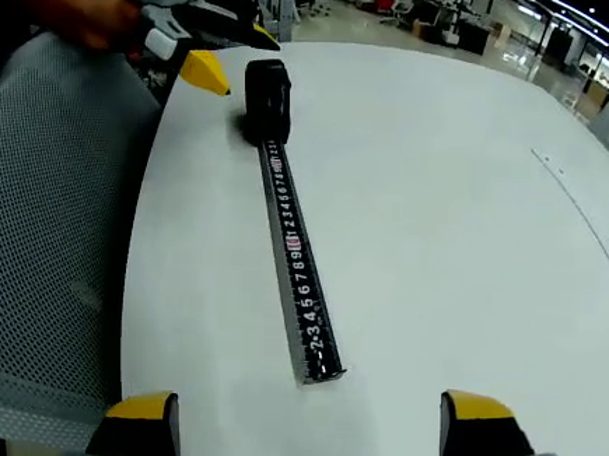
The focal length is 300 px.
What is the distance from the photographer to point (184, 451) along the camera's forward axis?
0.133m

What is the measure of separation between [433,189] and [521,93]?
675 mm

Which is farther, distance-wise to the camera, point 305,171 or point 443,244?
point 305,171

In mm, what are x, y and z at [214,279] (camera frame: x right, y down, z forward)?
(-68, 37, 213)

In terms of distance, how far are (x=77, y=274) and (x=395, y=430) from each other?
0.864 ft

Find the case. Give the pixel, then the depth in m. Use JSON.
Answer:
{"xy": [268, 95], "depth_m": 0.282}

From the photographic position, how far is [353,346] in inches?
7.30

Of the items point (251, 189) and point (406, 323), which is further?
point (251, 189)

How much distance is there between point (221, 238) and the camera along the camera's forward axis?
0.776 ft

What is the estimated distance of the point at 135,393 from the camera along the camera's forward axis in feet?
0.501

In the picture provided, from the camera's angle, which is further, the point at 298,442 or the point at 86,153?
the point at 86,153

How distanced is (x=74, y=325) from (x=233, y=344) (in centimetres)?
12.6

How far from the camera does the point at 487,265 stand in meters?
0.233

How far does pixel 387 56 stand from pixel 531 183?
43.3cm

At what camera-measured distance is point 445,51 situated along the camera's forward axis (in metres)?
3.276

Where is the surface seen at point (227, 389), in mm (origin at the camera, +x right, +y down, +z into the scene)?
(-50, 101, 163)

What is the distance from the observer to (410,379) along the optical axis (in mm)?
171

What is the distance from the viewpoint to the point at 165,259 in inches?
8.72
